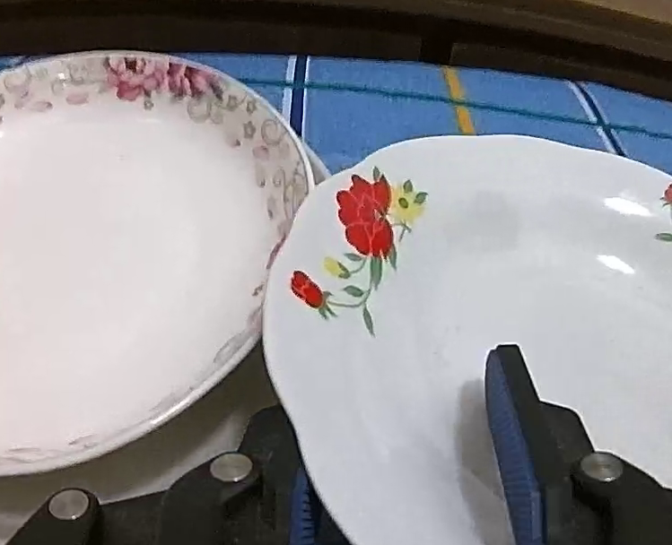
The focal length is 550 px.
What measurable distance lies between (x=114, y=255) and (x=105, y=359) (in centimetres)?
3.9

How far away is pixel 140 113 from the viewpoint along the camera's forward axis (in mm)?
211

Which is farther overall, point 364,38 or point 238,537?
point 364,38

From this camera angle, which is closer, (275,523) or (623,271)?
(275,523)

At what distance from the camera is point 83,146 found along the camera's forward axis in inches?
8.01

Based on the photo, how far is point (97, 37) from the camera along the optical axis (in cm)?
30.5

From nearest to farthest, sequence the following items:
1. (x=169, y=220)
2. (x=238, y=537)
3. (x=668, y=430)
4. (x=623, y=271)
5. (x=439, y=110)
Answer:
(x=238, y=537)
(x=668, y=430)
(x=623, y=271)
(x=169, y=220)
(x=439, y=110)

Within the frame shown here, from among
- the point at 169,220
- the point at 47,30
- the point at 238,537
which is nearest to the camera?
the point at 238,537

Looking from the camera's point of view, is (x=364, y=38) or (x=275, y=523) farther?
(x=364, y=38)

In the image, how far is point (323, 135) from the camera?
23.4 centimetres

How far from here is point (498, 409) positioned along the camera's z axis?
107mm

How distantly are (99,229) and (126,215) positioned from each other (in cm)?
1.1

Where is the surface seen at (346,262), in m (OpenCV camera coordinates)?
(0.003, -0.002, 0.132)

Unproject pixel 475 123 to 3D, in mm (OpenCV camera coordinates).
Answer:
(66, -71, 250)

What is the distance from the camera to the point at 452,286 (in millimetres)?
153

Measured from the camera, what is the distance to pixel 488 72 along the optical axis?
0.947 ft

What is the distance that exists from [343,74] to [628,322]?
0.613ft

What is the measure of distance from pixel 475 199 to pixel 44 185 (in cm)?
15.9

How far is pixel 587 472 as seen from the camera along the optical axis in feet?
0.242

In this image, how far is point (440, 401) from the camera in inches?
4.98

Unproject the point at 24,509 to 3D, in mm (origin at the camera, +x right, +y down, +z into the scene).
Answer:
(-78, 60, 112)

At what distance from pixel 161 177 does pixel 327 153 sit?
69mm

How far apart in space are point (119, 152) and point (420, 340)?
0.142 metres
